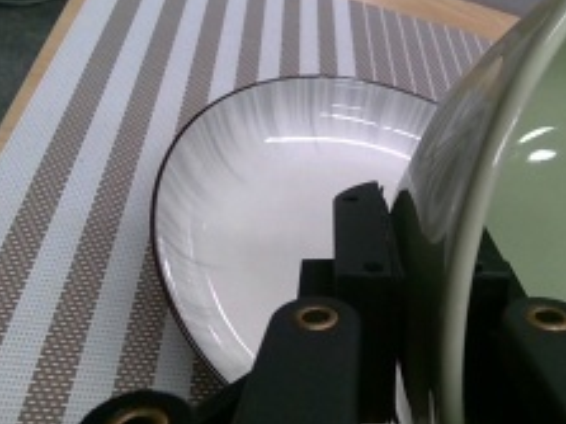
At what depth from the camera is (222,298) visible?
7.57 inches

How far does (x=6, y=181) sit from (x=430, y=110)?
18.3cm

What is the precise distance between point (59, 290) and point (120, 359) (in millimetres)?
32

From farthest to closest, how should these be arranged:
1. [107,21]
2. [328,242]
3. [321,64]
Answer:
[321,64] → [107,21] → [328,242]

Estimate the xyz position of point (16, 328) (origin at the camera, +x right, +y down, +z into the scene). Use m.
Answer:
(-0.081, 0.036, 0.181)

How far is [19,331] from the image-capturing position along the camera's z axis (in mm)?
181

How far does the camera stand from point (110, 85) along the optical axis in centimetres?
26.4

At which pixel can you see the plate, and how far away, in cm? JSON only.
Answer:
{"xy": [257, 189], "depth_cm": 23.1}

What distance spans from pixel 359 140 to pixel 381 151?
0.012 m

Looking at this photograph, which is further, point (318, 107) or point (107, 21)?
point (107, 21)

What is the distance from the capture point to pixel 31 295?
0.620 ft

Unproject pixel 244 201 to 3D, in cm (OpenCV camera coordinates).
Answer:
(-1.4, -0.4, 22.5)

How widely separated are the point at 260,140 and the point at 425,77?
147 millimetres

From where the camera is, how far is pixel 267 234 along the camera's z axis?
0.219m

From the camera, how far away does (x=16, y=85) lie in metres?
1.161

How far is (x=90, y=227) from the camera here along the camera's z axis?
211mm

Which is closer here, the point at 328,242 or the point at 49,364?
the point at 49,364

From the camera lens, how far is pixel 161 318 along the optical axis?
19.4 centimetres
